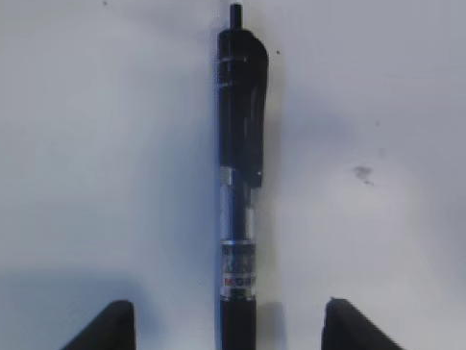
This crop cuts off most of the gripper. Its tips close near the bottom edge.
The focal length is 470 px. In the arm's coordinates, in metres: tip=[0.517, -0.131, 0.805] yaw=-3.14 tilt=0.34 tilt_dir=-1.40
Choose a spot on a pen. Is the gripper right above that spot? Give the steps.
Pen: pixel (239, 255)
Where the gripper would land: (232, 313)
Error right in the picture: about 0.002 m
Error up in the picture: about 0.018 m
Picture right, in the arm's axes = (cos(yaw), sin(yaw)) = (cos(-3.14), sin(-3.14)) = (-1.000, -0.002)
Picture up, in the arm's axes = (-sin(yaw), cos(yaw)) = (0.002, -1.000)
Move = error right * picture right + error up * picture up = 0.002 * (-1.000, -0.002) + 0.018 * (0.002, -1.000) = (-0.002, -0.018) m
New position = tip + move = (0.517, -0.131) + (-0.002, -0.018) = (0.515, -0.149) m
Length of the move = sqrt((-0.002)^2 + (-0.018)^2) = 0.018 m
Lined up (within 0.02 m)? 0.018 < 0.02, so yes
